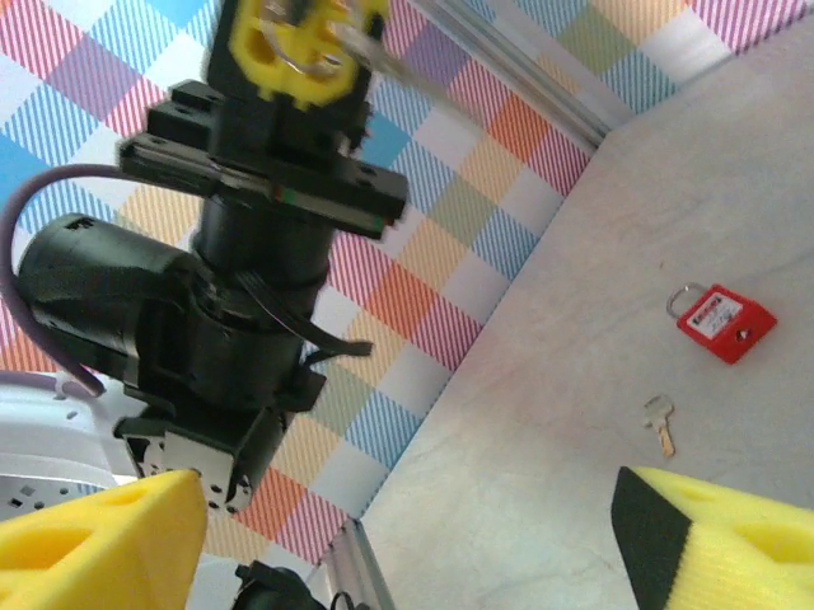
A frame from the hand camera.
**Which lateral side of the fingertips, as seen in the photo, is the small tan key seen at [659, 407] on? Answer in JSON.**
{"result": "right"}

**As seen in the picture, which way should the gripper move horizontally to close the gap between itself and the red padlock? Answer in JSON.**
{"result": "right"}

